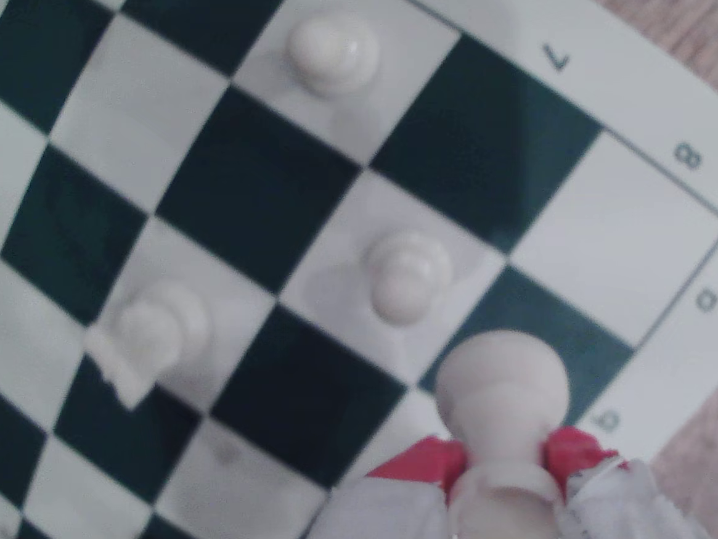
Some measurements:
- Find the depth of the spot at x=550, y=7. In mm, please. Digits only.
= 148
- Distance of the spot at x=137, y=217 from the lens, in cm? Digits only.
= 17.1
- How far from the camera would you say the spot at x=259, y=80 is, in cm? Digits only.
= 16.0
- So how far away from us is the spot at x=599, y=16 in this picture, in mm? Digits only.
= 146
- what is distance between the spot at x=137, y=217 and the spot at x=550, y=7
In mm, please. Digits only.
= 104
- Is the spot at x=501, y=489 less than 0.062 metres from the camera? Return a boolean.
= False
